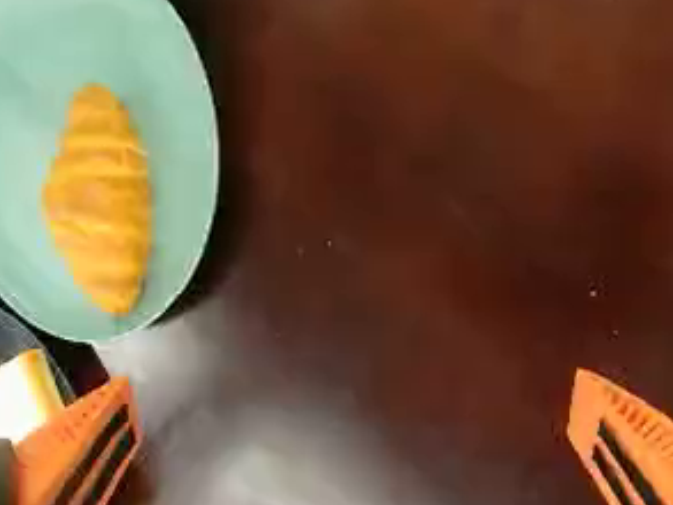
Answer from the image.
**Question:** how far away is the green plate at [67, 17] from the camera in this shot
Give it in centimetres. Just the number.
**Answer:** 34.7

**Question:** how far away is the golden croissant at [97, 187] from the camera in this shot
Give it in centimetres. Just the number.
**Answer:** 32.3

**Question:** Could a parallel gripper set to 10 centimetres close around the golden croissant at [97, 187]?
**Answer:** Yes.

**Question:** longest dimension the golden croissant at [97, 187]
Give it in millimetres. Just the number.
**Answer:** 133

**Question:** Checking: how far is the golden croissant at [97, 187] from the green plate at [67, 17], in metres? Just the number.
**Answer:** 0.120

